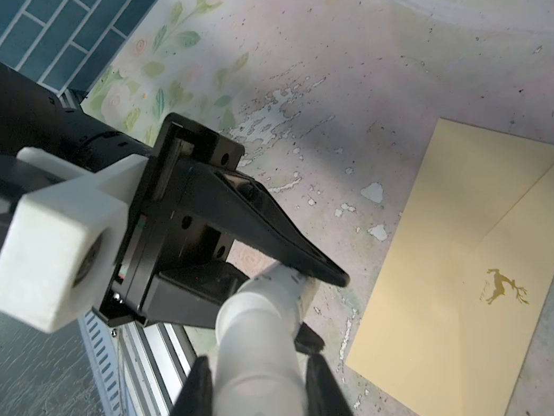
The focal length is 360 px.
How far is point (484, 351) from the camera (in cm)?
26.8
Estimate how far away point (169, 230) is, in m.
0.164
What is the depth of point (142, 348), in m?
0.427
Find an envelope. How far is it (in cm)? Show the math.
Position in the image: (449, 320)
Edges: (416, 412), (514, 136)
Span in the image = √((514 - 416)² + (412 - 136)²) = 293 px
Actual span ≈ 22.1 cm
Depth = focal length × actual span / span in the image = 360 × 22.1 / 293 = 27.2 cm
